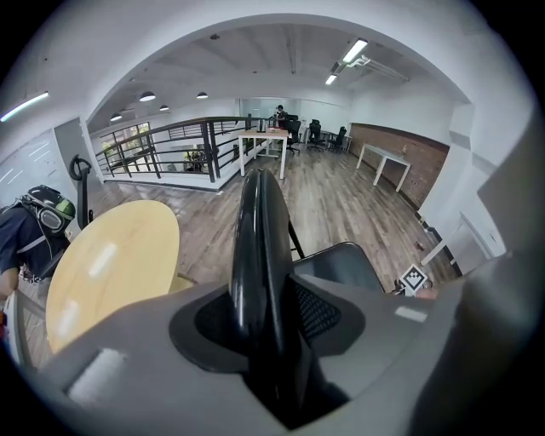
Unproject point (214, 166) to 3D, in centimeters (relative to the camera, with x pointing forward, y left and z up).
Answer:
(176.1, 81.2, 72.2)

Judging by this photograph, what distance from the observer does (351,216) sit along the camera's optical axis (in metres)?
1.50

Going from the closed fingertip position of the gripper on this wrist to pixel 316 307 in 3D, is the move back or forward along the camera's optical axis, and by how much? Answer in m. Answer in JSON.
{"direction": "back", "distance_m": 0.042}

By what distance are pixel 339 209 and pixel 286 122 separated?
3017 millimetres

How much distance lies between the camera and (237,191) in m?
1.83

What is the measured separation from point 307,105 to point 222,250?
685.5cm

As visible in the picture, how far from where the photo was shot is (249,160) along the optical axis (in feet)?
9.37

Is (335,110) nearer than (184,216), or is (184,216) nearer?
(184,216)

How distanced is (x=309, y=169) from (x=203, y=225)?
7.926ft

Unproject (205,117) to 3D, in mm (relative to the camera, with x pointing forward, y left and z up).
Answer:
(1275, 783, 1207)

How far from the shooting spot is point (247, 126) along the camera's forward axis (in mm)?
2537

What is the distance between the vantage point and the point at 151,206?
355 millimetres

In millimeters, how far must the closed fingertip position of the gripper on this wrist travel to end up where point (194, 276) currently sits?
1036

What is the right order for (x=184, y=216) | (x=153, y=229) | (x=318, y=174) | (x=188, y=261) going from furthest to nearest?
(x=318, y=174), (x=184, y=216), (x=188, y=261), (x=153, y=229)

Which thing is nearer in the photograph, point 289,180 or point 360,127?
point 289,180

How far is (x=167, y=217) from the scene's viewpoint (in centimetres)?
31.9

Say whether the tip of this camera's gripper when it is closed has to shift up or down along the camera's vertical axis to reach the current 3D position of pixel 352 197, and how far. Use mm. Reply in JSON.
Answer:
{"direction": "up", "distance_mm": 330}

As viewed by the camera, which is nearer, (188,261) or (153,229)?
(153,229)

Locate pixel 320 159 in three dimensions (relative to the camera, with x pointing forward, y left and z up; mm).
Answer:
(3477, -1538, 1638)

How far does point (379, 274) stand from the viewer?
0.89 meters

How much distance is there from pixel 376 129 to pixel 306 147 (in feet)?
8.69

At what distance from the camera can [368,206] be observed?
1.71 m

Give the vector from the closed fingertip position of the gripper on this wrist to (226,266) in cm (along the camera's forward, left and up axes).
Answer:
(83.8, 33.8, -36.1)

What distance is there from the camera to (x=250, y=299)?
0.07m

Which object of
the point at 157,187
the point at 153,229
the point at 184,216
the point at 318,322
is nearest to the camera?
the point at 318,322

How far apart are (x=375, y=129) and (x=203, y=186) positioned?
520.3cm

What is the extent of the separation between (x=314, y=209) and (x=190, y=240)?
144.8cm
